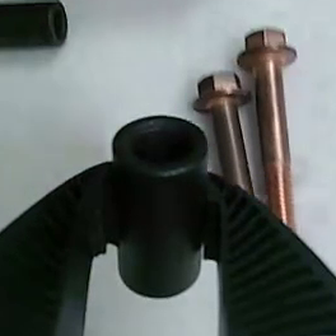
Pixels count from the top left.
Hey, how wide's the sleeve @ (159, 230) in centimeters? Roughly is fine.
=> 2
The sleeve @ (159, 230) length in centimeters? Roughly is fine.
=> 4
Can you tell how far the sleeve @ (159, 230) is from the camera in centimeters? Roughly is fine.
=> 12
